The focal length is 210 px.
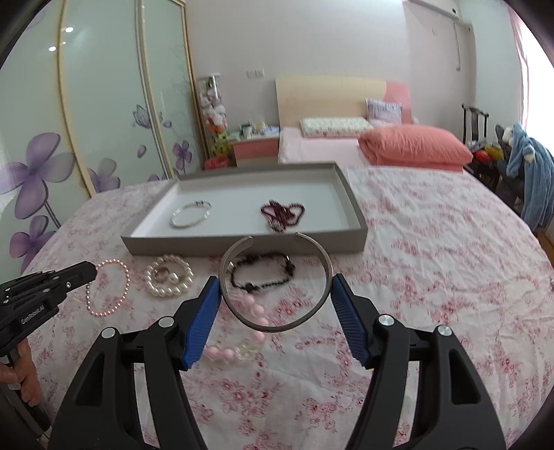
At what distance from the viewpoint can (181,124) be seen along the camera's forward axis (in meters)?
1.71

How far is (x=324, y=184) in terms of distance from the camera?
37.1cm

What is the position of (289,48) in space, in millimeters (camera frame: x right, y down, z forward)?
(130, -1787, 1616)

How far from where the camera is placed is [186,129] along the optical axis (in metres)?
1.82

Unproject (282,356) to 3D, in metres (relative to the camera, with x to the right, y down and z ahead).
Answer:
(0.004, 0.105, 0.147)

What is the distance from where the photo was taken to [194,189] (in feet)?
1.34

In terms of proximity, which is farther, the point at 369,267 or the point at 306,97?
the point at 306,97

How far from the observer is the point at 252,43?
159.1 cm

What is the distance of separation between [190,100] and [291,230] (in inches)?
88.51

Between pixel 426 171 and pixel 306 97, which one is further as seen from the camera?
pixel 306 97

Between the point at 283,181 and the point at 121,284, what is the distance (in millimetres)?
320

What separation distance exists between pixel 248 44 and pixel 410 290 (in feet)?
7.94

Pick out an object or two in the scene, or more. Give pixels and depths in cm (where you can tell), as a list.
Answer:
- silver cuff bangle [273, 320]
- grey tray [190, 245]: 23.7 cm

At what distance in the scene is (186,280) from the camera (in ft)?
0.71

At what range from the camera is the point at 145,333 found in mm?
63

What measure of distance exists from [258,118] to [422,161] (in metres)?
1.70

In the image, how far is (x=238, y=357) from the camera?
14.7 cm

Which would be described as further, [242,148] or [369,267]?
[242,148]
